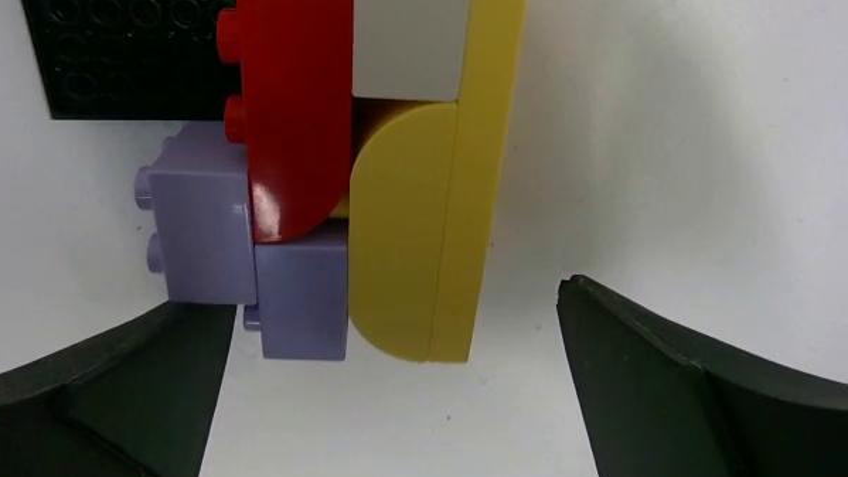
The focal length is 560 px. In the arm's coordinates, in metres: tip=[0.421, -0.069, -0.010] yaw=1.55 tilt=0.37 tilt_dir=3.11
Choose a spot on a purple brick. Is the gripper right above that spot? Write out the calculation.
Purple brick: pixel (194, 191)
Where the gripper would land: (394, 290)
Error right in the image ≈ -0.039 m
Error up in the image ≈ 0.041 m
Image right, in the arm's axes = (cos(yaw), sin(yaw)) = (cos(1.55), sin(1.55)) = (0.021, 1.000)
Image up, in the arm's axes = (-sin(yaw), cos(yaw)) = (-1.000, 0.021)
Move = error right · image right + error up · image up = -0.039 · (0.021, 1.000) + 0.041 · (-1.000, 0.021) = (-0.042, -0.038) m
Target = tip + move = (0.421, -0.069) + (-0.042, -0.038) = (0.379, -0.107) m
Distance to move = √((-0.042)² + (-0.038)²) = 0.057 m
Lined up (within 0.02 m)? 0.057 ≥ 0.02, so no
